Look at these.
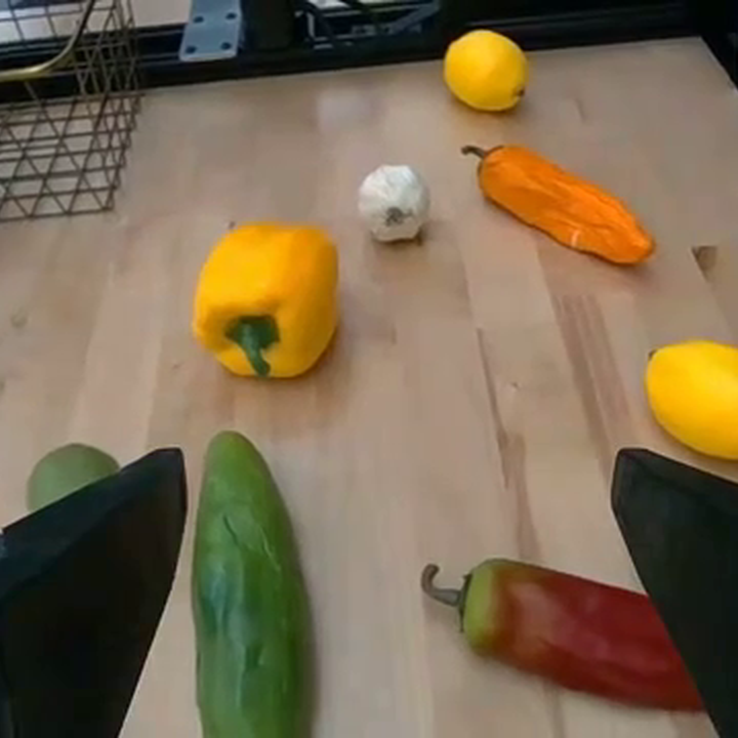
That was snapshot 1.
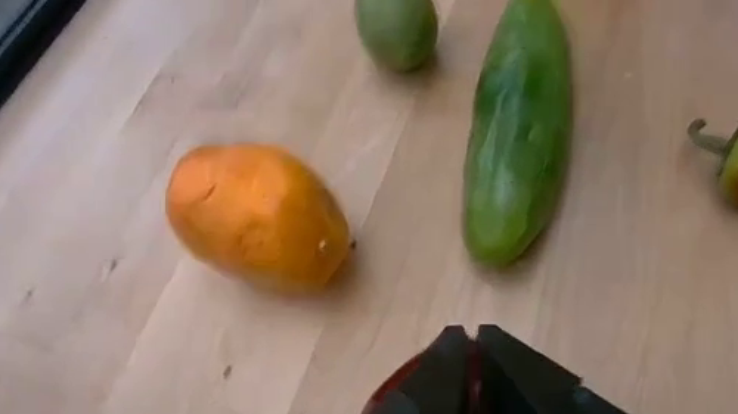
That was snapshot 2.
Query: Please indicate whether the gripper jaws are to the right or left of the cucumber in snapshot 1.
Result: Right
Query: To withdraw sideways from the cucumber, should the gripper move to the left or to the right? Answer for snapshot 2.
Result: Left
